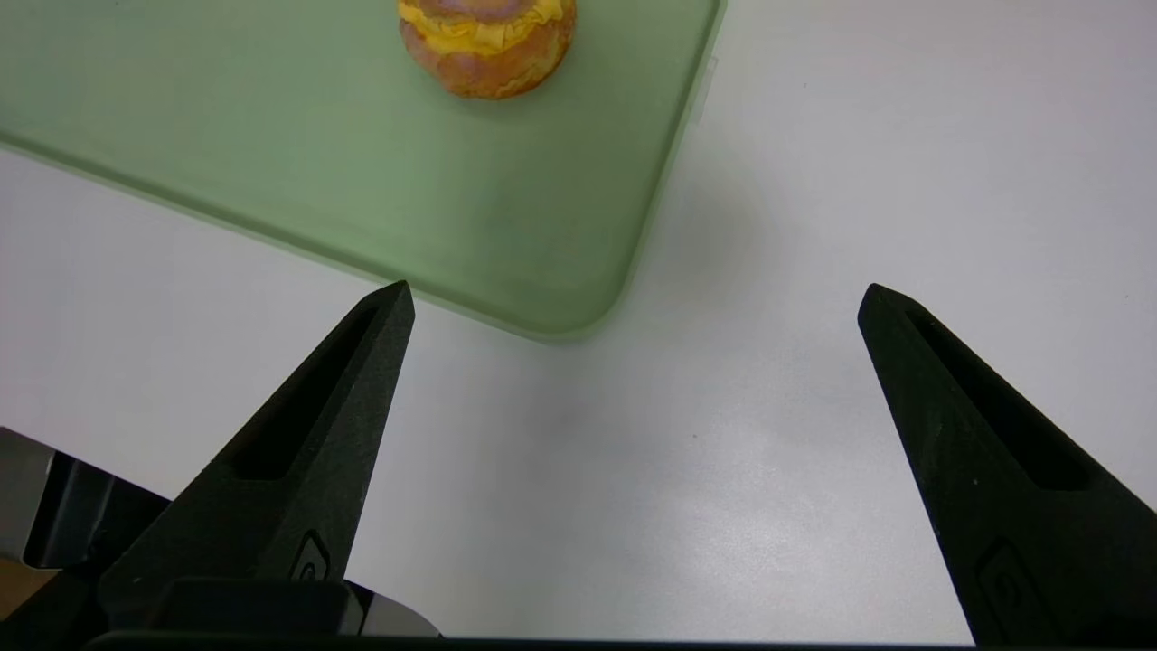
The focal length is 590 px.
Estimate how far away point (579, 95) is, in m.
0.262
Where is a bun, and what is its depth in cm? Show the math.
Location: (488, 43)
Opposite edges: (407, 49), (567, 49)
Span in pixels = 567 − 407 = 160 px
Physical span ≈ 6.6 cm
Depth = focal length × physical span ÷ span in pixels = 590 × 6.6 ÷ 160 = 24.3 cm
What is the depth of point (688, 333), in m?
0.258
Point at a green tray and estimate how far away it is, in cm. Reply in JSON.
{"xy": [255, 109], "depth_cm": 28.4}
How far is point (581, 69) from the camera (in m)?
0.262
